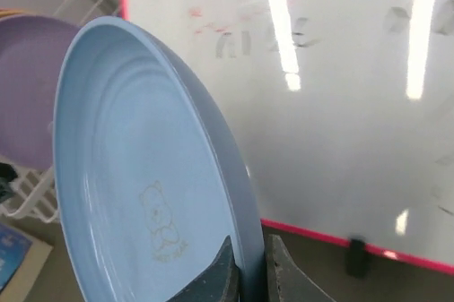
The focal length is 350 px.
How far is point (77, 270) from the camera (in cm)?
23.2
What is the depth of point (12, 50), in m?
0.425
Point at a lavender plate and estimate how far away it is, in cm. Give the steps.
Position in the image: (23, 48)
Opposite edges: (3, 156), (31, 15)
Apparent size = sqrt((31 - 3)**2 + (156 - 15)**2) = 144 px
True size ~ 17.9 cm
Distance from the camera = focal length * true size / apparent size = 350 * 17.9 / 144 = 43.5 cm
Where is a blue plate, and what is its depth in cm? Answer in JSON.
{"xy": [154, 188], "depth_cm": 18.9}
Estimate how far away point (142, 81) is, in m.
0.170
